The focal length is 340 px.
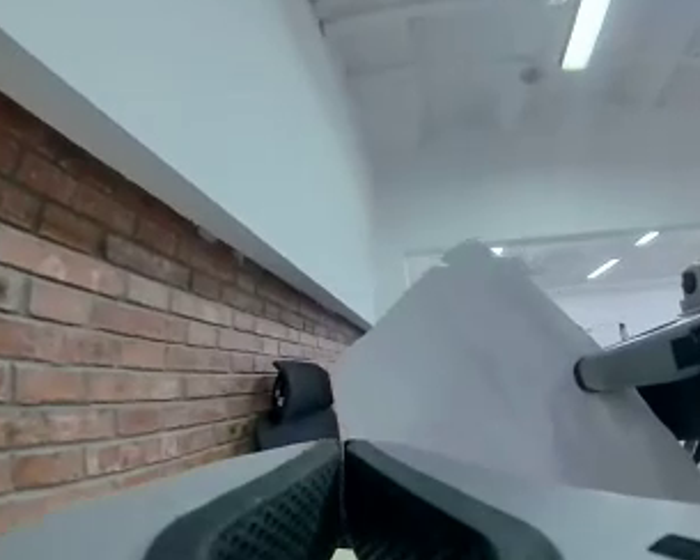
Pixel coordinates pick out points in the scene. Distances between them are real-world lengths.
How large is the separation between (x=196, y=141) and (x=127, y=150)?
150 mm

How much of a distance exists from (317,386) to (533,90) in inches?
113.26

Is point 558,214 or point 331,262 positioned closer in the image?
point 331,262

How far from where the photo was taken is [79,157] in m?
0.45

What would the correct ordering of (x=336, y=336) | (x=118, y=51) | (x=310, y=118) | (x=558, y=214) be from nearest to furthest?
(x=118, y=51) < (x=310, y=118) < (x=336, y=336) < (x=558, y=214)

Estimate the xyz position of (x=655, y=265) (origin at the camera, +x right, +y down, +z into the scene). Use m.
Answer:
(3.138, -0.142, 2.902)

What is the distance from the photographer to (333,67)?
74.92 inches

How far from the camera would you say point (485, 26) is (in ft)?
6.06

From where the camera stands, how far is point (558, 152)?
2.71 m

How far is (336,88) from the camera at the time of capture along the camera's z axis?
1.90 m

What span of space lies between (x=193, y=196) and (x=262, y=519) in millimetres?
624

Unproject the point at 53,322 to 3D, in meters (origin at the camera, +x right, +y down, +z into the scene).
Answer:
(-0.426, 0.063, 0.402)

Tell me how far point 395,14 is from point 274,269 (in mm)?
1510

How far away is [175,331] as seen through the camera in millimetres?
670

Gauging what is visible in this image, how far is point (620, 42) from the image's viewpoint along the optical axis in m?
1.87

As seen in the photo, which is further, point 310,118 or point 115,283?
point 310,118

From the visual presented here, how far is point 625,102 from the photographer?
8.188 feet

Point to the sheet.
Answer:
[483,352]
